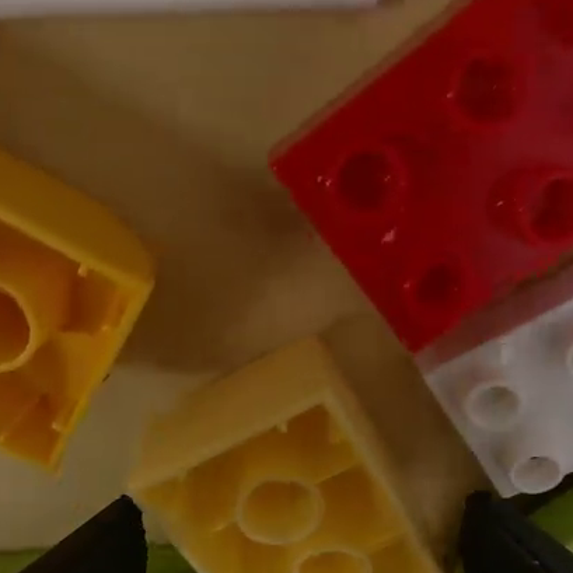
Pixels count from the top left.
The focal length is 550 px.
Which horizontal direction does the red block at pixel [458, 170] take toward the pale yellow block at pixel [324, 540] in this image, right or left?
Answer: left
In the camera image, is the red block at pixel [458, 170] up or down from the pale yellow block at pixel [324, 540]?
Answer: up
